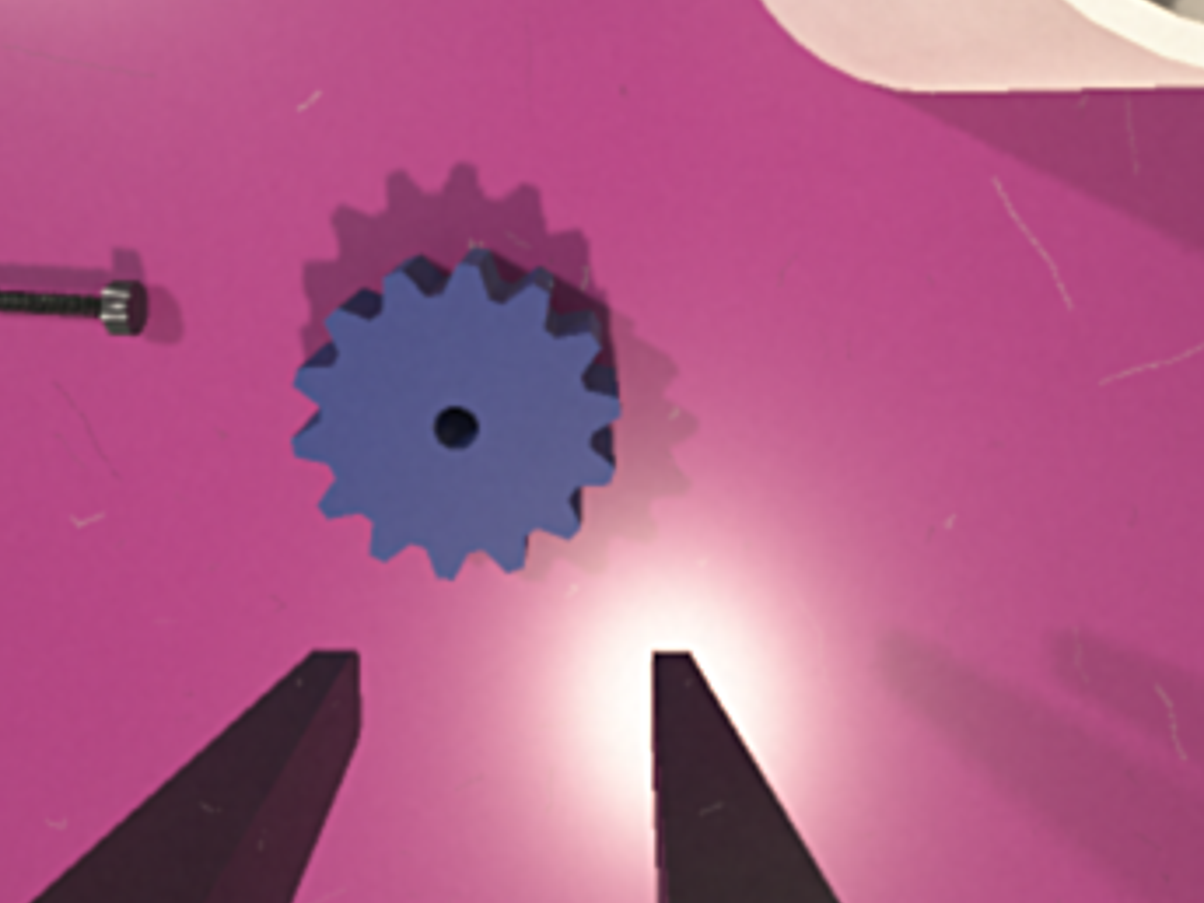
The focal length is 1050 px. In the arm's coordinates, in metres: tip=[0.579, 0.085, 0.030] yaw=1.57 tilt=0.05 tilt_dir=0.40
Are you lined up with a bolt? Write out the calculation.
Bolt: pixel (85, 306)
Where the gripper would land: (546, 425)
Gap right in the image ≈ -0.077 m
Gap up in the image ≈ 0.018 m
Image right, in the arm's axes = (cos(yaw), sin(yaw)) = (cos(1.57), sin(1.57)) = (0.001, 1.000)
Image up, in the arm's axes = (-sin(yaw), cos(yaw)) = (-1.000, 0.001)
Move = gap right · image right + gap up · image up = -0.077 · (0.001, 1.000) + 0.018 · (-1.000, 0.001) = (-0.018, -0.077) m
Goal = tip + move = (0.579, 0.085) + (-0.018, -0.077) = (0.561, 0.008) m
Length of the move = √((-0.018)² + (-0.077)²) = 0.079 m
Lined up (within 0.02 m)? 0.079 ≥ 0.02, so no
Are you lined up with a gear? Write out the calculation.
Gear: pixel (442, 456)
Where the gripper would land: (546, 425)
Gap right in the image ≈ -0.017 m
Gap up in the image ≈ -0.005 m
Image right, in the arm's axes = (cos(yaw), sin(yaw)) = (cos(1.57), sin(1.57)) = (0.001, 1.000)
Image up, in the arm's axes = (-sin(yaw), cos(yaw)) = (-1.000, 0.001)
Move = gap right · image right + gap up · image up = -0.017 · (0.001, 1.000) + (-0.005) · (-1.000, 0.001) = (0.005, -0.017) m
Goal = tip + move = (0.579, 0.085) + (0.005, -0.017) = (0.584, 0.068) m
Length of the move = √(0.005² + (-0.017)²) = 0.018 m
Lined up (within 0.02 m)? 0.018 < 0.02, so yes
